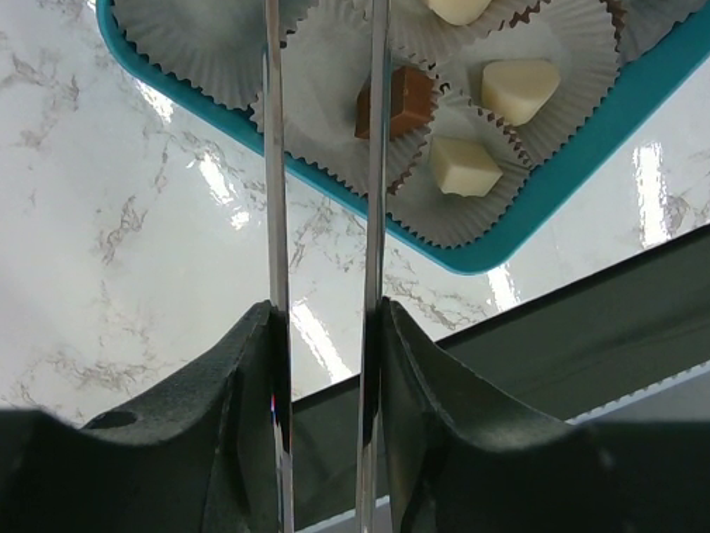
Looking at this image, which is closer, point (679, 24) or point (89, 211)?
point (679, 24)

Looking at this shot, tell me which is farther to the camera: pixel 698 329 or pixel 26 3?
pixel 698 329

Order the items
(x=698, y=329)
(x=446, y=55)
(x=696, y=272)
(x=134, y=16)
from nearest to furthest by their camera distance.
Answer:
(x=134, y=16) → (x=446, y=55) → (x=696, y=272) → (x=698, y=329)

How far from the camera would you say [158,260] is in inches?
10.67

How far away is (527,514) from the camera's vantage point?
47mm

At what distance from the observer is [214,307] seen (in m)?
0.294

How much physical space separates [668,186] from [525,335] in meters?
0.118

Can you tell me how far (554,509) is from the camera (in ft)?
0.135

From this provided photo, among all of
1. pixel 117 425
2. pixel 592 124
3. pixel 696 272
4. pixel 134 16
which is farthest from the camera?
pixel 696 272

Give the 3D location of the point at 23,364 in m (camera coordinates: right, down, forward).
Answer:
(-0.179, 0.053, 0.289)

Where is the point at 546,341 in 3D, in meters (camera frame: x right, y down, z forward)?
(0.121, 0.047, 0.358)

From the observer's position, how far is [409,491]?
89 millimetres

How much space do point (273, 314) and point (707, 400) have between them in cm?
42.5

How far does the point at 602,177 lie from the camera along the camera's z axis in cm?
29.9

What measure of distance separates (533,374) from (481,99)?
20.3 cm

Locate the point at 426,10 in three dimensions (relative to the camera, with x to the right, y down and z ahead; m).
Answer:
(0.028, -0.101, 0.215)

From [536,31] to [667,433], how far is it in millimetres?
230

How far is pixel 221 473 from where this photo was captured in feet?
0.238

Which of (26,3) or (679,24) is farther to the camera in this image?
(679,24)

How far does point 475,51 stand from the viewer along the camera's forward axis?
23.9 centimetres

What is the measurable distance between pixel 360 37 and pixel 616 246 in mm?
202

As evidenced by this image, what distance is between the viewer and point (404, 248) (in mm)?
298

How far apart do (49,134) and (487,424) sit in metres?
0.225
